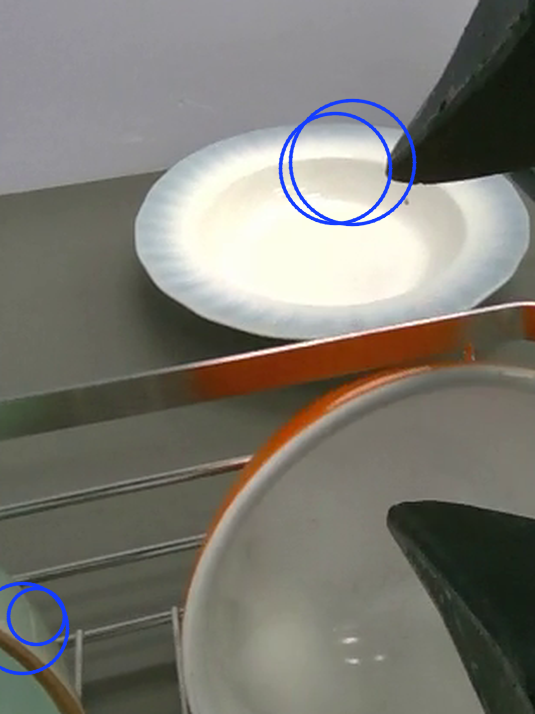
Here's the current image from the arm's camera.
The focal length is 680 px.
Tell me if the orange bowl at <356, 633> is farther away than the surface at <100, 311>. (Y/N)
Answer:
N.
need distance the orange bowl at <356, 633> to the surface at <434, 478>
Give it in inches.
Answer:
2.1 inches.
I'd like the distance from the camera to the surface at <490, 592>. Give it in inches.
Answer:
3.8 inches.
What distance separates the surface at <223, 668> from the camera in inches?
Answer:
6.2 inches.
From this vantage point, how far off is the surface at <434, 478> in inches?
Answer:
6.2 inches.
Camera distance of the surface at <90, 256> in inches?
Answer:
16.4 inches.
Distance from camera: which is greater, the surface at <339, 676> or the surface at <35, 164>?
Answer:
The surface at <35, 164>.
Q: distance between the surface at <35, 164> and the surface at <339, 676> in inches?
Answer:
17.5 inches.
